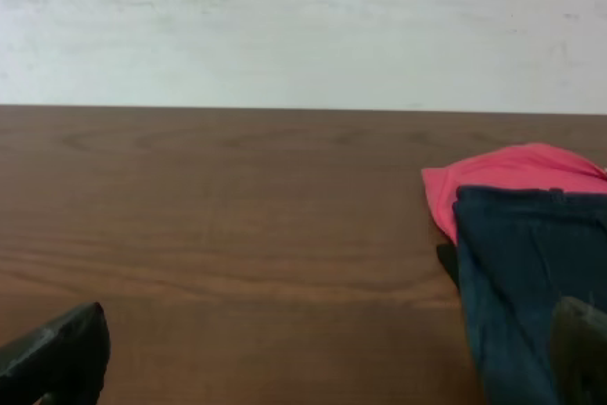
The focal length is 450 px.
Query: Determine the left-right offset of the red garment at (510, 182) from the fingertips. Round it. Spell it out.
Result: Right: eighteen centimetres
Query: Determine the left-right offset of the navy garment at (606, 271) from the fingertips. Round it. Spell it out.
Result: Right: twenty centimetres
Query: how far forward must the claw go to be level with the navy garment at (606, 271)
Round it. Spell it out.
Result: Nineteen centimetres
